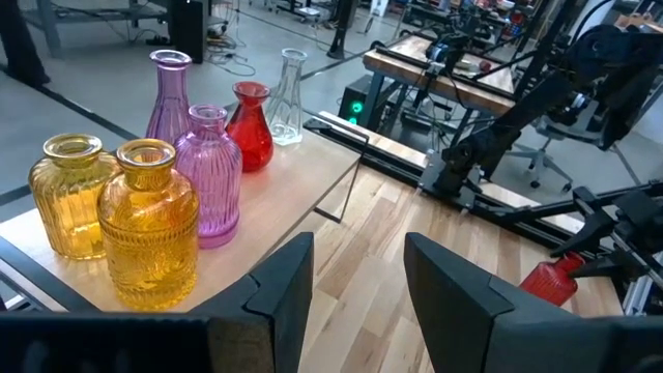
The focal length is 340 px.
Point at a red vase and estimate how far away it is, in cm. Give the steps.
Pixel: (247, 128)
Edges: (246, 81), (252, 171)
Apparent span = sqrt((252 - 246)^2 + (171 - 81)^2) = 90 px
Real span ≈ 10.9 cm
Distance from the camera = focal length * real span / apparent span = 340 * 10.9 / 90 = 41.2 cm
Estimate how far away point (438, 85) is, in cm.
165.3
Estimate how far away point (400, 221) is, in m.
0.663
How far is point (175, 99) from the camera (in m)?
0.306
